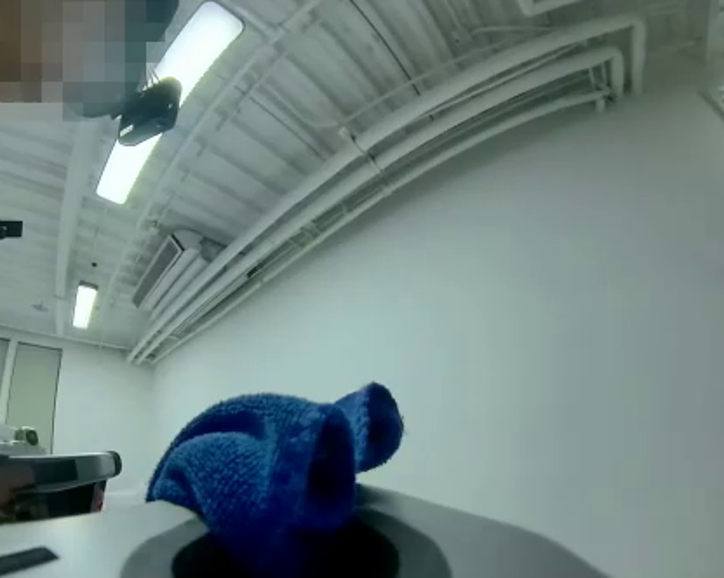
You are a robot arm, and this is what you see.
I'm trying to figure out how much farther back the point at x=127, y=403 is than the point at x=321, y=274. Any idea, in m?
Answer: 0.83 metres
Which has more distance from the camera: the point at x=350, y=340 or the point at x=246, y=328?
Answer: the point at x=246, y=328
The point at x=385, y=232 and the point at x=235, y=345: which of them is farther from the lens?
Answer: the point at x=235, y=345
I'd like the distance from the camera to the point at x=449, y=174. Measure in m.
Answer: 1.62 metres
